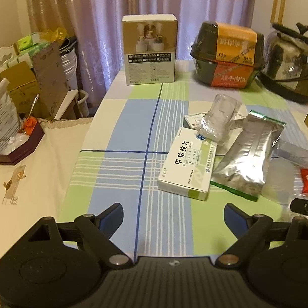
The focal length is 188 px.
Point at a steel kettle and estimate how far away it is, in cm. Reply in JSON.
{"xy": [296, 68], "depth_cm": 40.8}
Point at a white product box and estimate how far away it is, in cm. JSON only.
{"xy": [150, 50], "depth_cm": 39.8}
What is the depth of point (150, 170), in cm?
29.3
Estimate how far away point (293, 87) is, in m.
0.441
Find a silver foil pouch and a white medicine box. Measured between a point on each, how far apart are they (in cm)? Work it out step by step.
Silver foil pouch: pixel (249, 153), depth ≈ 27.2 cm
White medicine box: pixel (190, 166), depth ≈ 27.0 cm
Gap across the image ≈ 9.4 cm
Depth gap = 27.2 - 27.0 = 0.2 cm
Distance = √(gap across the image² + depth gap²) = √(9.4² + 0.2²) = 9.4 cm
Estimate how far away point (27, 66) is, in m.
0.606
